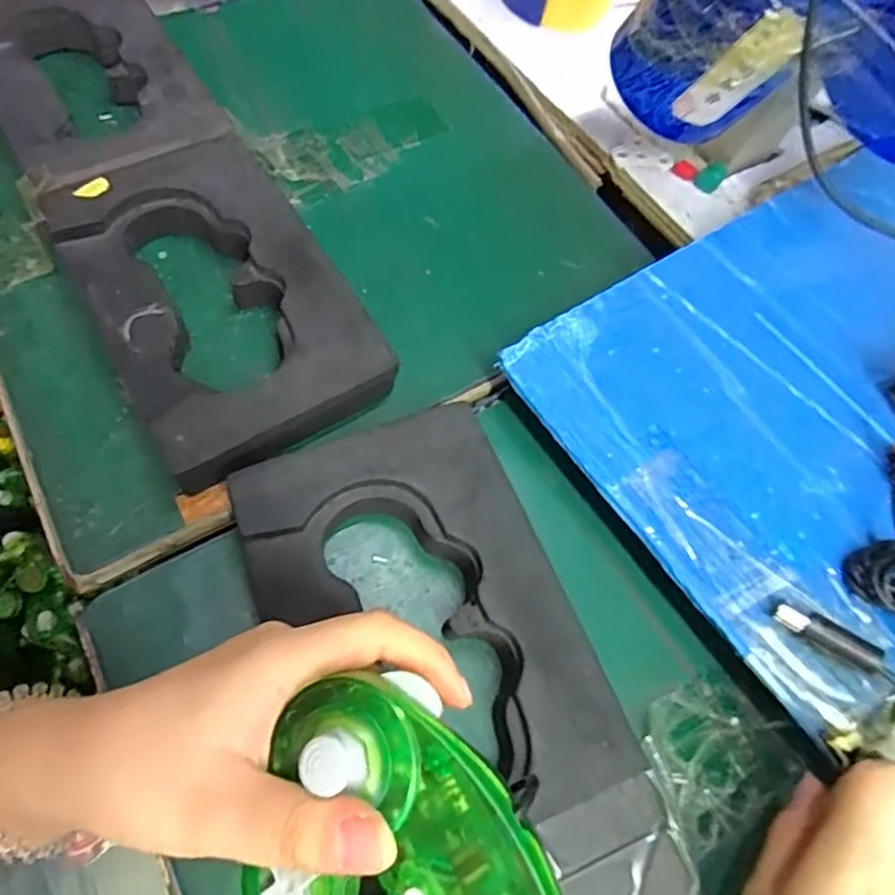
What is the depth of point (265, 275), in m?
0.345
